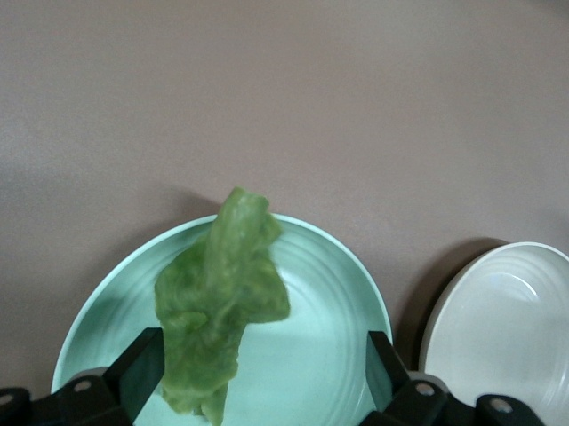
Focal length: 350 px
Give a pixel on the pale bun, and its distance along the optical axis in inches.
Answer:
not in frame
Which one's nearer, the mint plate seen at [329, 354] or the spot at pixel [57, 307]?
Answer:
spot at pixel [57, 307]
wrinkly green lettuce visible? Yes or no?
Answer:
yes
